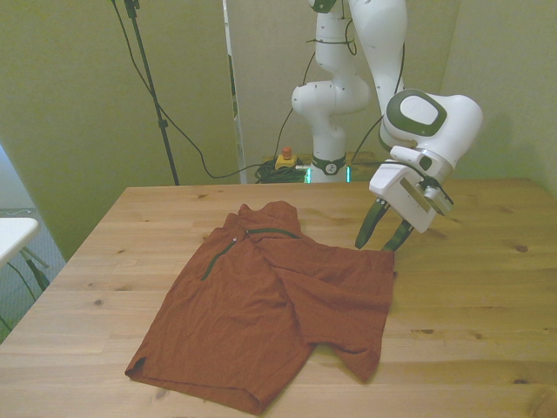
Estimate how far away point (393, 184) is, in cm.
60.4
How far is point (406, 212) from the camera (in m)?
0.66
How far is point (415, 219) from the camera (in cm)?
67.8
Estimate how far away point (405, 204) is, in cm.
64.2
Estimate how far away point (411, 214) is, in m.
0.66
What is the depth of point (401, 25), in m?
0.69
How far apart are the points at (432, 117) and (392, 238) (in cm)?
24.5
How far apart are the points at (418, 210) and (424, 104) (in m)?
0.20
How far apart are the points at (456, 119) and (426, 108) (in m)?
0.06
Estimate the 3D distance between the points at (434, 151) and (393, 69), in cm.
24.8
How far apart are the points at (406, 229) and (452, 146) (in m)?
0.18
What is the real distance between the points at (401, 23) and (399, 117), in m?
0.21
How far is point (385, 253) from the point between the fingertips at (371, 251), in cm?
4.3
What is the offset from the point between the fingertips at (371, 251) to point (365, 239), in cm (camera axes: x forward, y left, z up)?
-3.8, 2.2, 2.6
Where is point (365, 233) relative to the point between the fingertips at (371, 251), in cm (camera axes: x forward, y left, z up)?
-3.6, 2.0, 3.7
